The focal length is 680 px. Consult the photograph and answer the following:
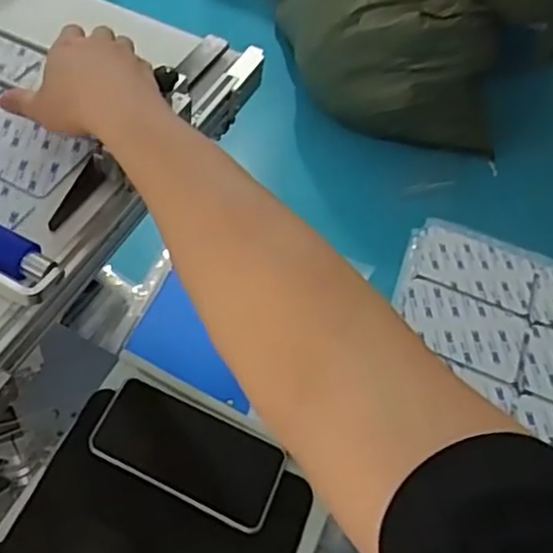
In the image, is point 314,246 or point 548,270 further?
point 548,270

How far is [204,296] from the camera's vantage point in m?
0.419

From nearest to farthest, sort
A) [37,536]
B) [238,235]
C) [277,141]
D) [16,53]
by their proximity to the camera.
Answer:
[238,235]
[37,536]
[16,53]
[277,141]

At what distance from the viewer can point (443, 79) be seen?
5.768 ft

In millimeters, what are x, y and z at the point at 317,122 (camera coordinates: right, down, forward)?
(119, -445, 1932)

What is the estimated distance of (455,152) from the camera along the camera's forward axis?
1894 mm

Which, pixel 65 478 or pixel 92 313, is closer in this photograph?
pixel 65 478

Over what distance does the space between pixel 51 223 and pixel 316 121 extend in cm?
148.5

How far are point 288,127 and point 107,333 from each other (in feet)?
3.668

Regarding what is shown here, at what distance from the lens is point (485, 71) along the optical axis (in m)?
1.750

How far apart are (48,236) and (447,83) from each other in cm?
146.4

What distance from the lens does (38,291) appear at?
19.25 inches

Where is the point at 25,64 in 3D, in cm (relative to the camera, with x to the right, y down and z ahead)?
(-25.4, -21.4, 65.6)

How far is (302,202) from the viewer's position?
2008 mm

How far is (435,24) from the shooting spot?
164.4cm

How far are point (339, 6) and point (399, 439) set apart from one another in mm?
1541

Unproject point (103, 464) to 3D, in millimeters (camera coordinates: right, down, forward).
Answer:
(-147, 158, 591)

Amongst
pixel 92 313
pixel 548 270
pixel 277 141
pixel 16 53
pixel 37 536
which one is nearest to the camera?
pixel 37 536

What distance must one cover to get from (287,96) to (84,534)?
5.437 feet

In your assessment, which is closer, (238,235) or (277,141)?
(238,235)

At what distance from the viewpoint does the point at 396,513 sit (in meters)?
0.290

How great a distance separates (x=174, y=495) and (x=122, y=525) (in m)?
0.047

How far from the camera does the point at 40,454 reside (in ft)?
1.966
